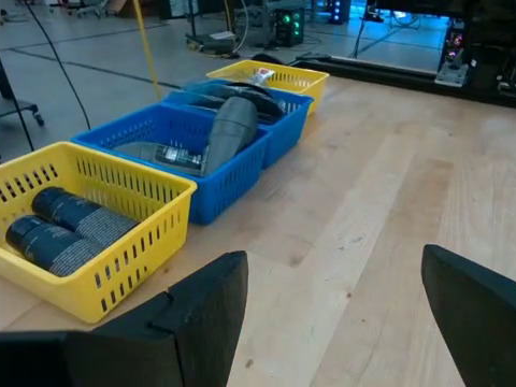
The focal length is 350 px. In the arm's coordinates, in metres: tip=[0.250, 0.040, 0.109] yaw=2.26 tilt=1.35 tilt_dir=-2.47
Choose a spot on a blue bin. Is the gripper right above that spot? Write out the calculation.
Blue bin: pixel (168, 125)
Spot straight below the gripper: below the image
Gap right in the image: about -0.157 m
Gap up in the image: about 0.290 m
Image right, in the arm's axes = (cos(yaw), sin(yaw)) = (cos(2.26), sin(2.26)) = (-0.636, 0.772)
Image up, in the arm's axes = (-sin(yaw), cos(yaw)) = (-0.772, -0.636)
Move = gap right * image right + gap up * image up = -0.157 * (-0.636, 0.772) + 0.290 * (-0.772, -0.636) = (-0.124, -0.306) m
Target = tip + move = (0.250, 0.040) + (-0.124, -0.306) = (0.126, -0.266) m
Distance to move = sqrt((-0.124)^2 + (-0.306)^2) = 0.330 m
Lined up (within 0.02 m)? 0.330 >= 0.02, so no
